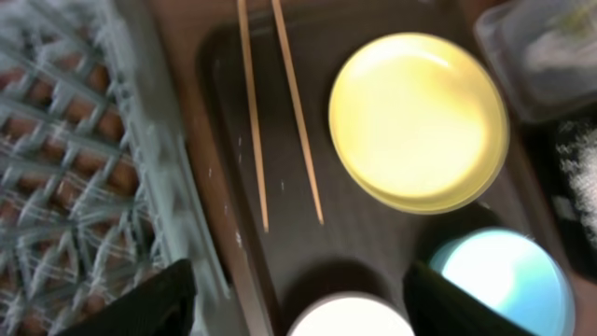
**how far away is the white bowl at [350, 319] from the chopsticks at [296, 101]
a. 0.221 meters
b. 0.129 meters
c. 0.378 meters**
a

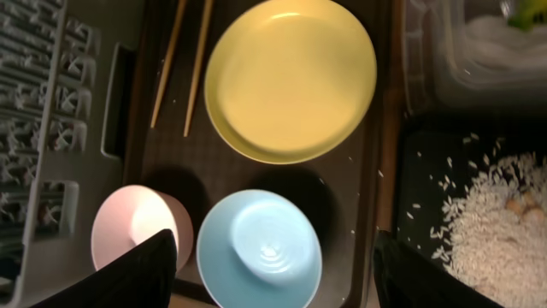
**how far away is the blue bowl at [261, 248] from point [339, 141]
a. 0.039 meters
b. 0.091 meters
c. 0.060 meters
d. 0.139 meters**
d

